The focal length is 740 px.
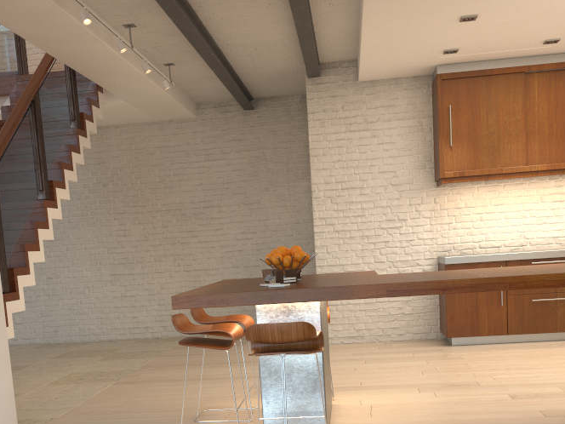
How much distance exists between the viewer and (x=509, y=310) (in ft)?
24.7

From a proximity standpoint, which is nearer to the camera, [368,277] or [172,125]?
[368,277]

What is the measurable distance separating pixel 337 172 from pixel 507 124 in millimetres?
1785

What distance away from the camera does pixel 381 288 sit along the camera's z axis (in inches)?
150

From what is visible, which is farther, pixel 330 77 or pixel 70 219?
pixel 70 219

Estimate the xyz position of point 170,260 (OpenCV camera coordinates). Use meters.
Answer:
(-1.51, 0.66, 10.04)

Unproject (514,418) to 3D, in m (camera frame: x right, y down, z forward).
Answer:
(1.43, 1.26, 4.45)

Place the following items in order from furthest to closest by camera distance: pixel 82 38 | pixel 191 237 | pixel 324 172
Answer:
pixel 191 237 > pixel 324 172 > pixel 82 38

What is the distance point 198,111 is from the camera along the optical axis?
10072 millimetres

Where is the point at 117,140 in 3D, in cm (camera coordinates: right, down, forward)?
(-219, -93, 1015)

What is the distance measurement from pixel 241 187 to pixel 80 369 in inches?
138

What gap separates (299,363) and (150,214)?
246 inches

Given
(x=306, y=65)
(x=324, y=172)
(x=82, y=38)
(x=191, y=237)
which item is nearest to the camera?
(x=82, y=38)

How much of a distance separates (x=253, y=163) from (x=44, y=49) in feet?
13.0

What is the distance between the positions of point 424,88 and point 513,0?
7.81ft

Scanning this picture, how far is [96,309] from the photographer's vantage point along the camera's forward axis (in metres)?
10.1

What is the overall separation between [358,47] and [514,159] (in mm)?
1915

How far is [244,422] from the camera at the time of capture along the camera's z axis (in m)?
4.74

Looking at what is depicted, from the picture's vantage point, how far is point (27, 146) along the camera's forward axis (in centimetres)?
650

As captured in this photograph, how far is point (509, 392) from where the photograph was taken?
206 inches

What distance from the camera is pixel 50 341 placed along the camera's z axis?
10149 millimetres

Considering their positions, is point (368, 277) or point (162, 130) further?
point (162, 130)

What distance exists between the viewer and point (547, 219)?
26.6ft
